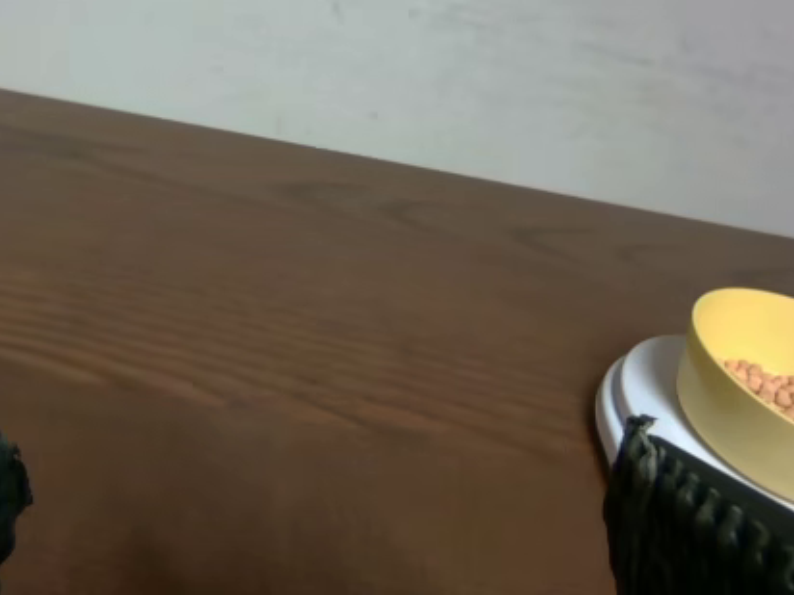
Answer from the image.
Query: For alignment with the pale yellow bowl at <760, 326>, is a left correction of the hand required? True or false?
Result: false
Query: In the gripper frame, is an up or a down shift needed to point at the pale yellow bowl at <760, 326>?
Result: down
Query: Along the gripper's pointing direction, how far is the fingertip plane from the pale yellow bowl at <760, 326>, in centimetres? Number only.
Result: 21.3
